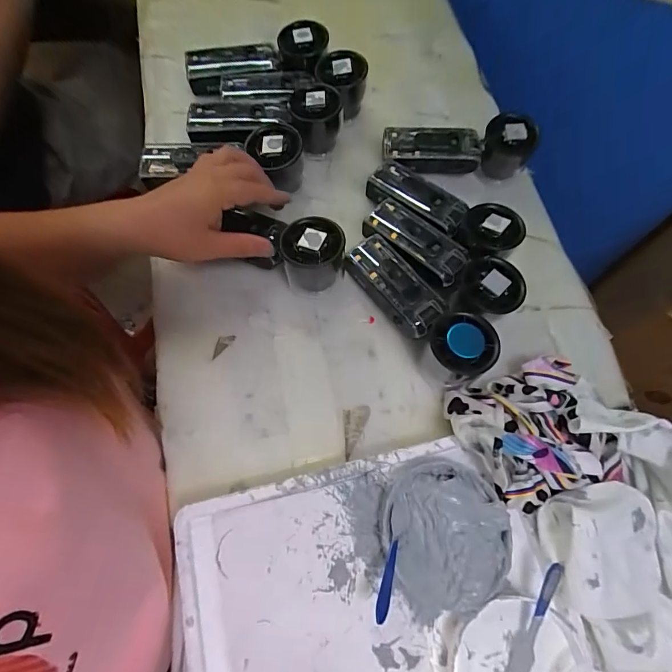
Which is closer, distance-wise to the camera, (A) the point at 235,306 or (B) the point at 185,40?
(A) the point at 235,306

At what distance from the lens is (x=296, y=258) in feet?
1.208

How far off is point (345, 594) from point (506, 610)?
0.392 feet

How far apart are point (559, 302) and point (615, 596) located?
26.6 cm

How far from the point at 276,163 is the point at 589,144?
37.48 inches

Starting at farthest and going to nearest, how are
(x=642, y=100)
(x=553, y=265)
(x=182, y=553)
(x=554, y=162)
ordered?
(x=554, y=162)
(x=642, y=100)
(x=553, y=265)
(x=182, y=553)

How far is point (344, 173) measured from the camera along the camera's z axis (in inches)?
18.68

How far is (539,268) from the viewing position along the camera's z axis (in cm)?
44.4

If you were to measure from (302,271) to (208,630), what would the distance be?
0.924ft

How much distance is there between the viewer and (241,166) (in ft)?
1.156

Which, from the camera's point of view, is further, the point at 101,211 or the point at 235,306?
the point at 235,306

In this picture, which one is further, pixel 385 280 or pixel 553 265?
pixel 553 265

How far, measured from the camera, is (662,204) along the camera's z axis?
1.198 metres

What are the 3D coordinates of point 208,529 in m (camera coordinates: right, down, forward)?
(-0.095, 0.144, 0.304)

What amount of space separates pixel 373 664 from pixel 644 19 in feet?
3.160

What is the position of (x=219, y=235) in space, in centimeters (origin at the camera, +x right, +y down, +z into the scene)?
(-9.8, -8.5, 34.6)

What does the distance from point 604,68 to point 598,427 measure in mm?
790

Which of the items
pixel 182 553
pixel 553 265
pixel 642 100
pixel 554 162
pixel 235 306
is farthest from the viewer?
pixel 554 162

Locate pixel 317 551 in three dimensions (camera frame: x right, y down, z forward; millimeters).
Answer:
(-14, 162, 308)

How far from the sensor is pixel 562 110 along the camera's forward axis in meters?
0.883

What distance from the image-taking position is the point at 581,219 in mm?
1296

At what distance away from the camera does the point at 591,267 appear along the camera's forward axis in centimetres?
144.8

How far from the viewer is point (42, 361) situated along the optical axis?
0.211m
